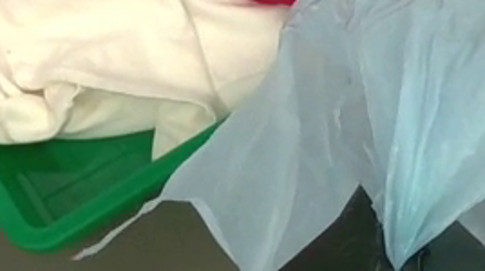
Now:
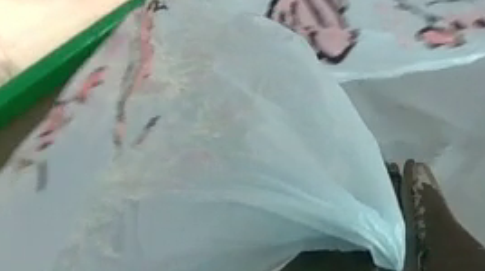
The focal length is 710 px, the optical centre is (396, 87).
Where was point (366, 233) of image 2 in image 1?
moved
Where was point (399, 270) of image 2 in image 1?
on the gripper
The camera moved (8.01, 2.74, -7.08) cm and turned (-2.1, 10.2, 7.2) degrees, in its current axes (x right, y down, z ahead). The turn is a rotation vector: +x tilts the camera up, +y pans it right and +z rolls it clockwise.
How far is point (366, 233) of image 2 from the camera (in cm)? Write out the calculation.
Same point in image 1: it moved, so can't triangulate
Depth: about 10.5 cm
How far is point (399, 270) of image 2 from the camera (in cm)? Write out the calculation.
Same point in image 1: it moves with the camera, so can't triangulate
Depth: about 9.4 cm
